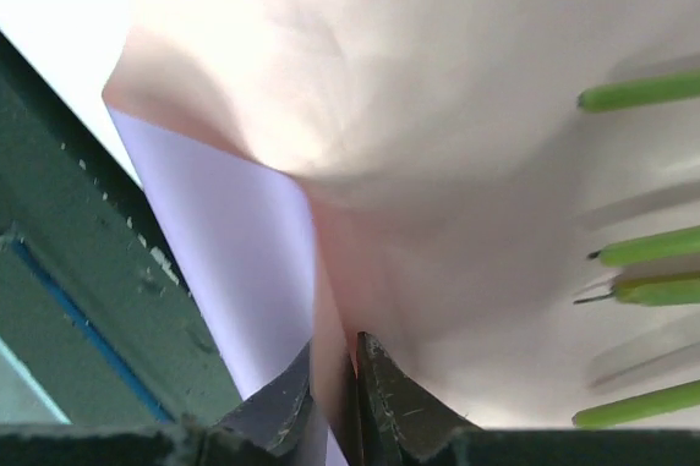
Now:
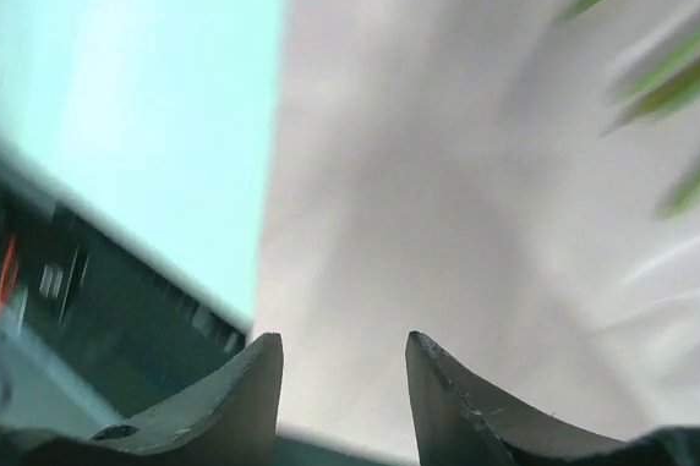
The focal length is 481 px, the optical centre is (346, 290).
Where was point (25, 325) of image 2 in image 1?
out of view
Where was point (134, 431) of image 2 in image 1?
on the gripper
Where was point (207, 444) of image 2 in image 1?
on the gripper
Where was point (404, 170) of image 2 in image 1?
[633, 158]
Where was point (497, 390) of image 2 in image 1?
on the gripper
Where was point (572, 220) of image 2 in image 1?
out of view
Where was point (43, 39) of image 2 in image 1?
out of view
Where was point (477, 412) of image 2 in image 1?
on the gripper
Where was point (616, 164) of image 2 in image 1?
out of view
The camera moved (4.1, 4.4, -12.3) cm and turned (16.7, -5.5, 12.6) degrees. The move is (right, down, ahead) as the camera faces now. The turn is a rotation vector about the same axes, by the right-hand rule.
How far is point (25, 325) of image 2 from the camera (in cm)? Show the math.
In image 1: out of view, so can't triangulate
Depth by eye: about 38.8 cm
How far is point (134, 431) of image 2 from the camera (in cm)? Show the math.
In image 1: it moves with the camera, so can't triangulate
Depth by eye: about 7.5 cm
